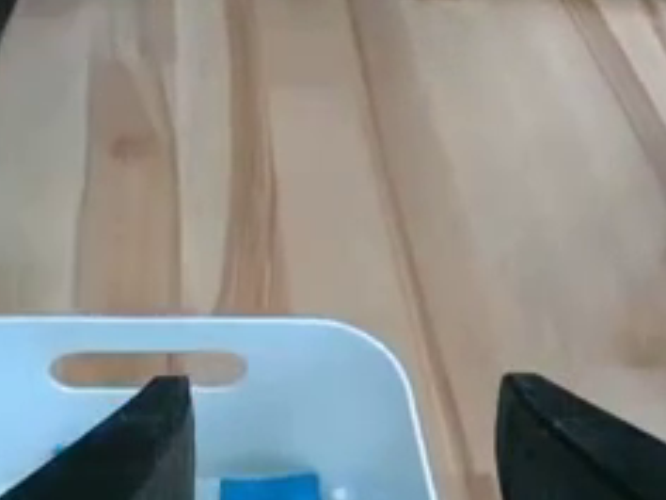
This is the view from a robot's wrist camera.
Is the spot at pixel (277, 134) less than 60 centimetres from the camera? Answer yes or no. Yes
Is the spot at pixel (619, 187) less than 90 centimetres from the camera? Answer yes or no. Yes
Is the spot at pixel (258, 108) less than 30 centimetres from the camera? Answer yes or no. No
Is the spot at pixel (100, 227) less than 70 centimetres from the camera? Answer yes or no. Yes
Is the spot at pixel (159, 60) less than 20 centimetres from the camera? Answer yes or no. No
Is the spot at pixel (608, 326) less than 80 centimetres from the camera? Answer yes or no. Yes
